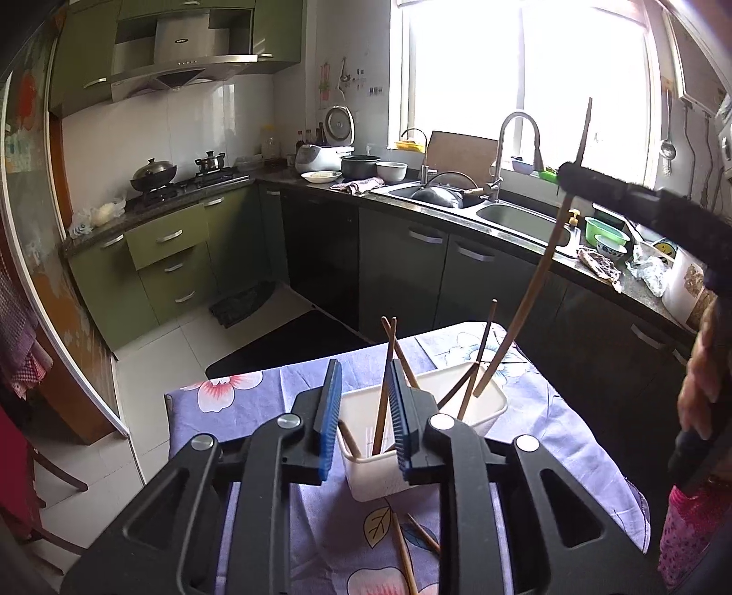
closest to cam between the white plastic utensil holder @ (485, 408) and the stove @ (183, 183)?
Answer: the white plastic utensil holder
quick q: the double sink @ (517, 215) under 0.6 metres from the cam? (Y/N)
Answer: N
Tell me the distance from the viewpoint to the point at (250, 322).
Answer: 165.8 centimetres
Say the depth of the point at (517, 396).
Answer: 38.9 centimetres
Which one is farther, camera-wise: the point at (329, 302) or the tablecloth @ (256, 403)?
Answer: the point at (329, 302)
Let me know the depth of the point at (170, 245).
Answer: 123.4 centimetres
